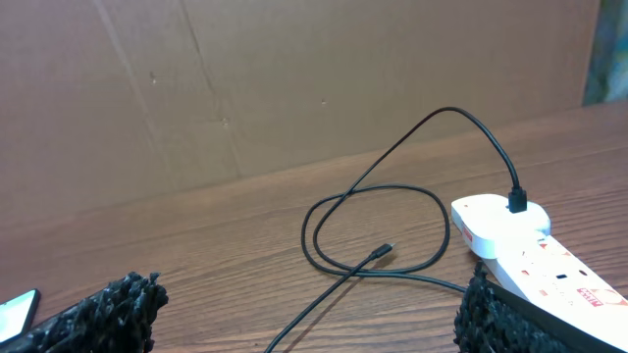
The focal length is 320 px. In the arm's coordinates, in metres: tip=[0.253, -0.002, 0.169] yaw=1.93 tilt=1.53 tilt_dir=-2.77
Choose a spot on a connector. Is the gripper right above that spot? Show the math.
Connector: at (517, 196)
Where the gripper would land: below the image
Error right in the image: about 0.164 m
Error up in the image: about 0.175 m
Image right, in the arm's axes = (cos(yaw), sin(yaw)) = (cos(1.93), sin(1.93)) = (-0.352, 0.936)
Image up, in the arm's axes = (-sin(yaw), cos(yaw)) = (-0.936, -0.352)
Move = error right * image right + error up * image up = 0.164 * (-0.352, 0.936) + 0.175 * (-0.936, -0.352) = (-0.222, 0.092) m
Target = tip + move = (0.253, -0.002) + (-0.222, 0.092) = (0.031, 0.090) m
Length of the move = sqrt((-0.222)^2 + 0.092^2) = 0.240 m
Lined up (within 0.02 m)? 0.240 >= 0.02, so no
